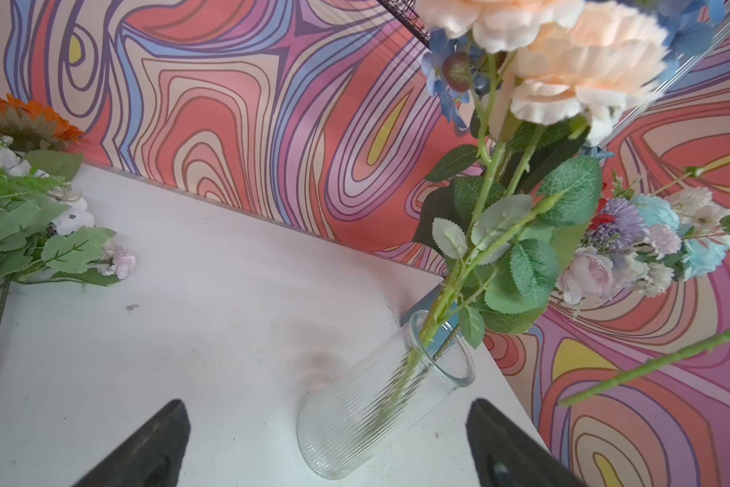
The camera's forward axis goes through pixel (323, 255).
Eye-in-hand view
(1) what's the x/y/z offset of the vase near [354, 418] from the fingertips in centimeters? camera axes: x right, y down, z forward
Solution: [2.7, 10.1, 19.0]
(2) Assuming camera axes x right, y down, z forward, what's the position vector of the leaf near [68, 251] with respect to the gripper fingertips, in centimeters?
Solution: [-26.6, -5.2, 20.2]
